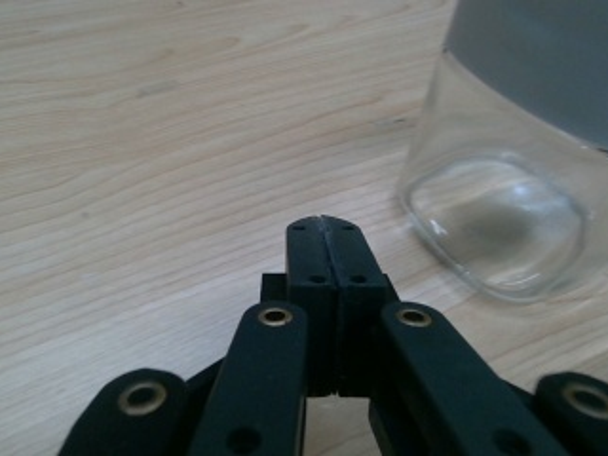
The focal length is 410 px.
Operator: Point (173, 94) — depth, in cm? Answer in JSON.
Robot: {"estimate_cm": 21.8}
Operator: Say the depth of the jar near (532, 162). (in cm) Answer in JSON.
Robot: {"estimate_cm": 19.7}
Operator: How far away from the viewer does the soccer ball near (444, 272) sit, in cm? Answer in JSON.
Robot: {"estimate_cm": null}
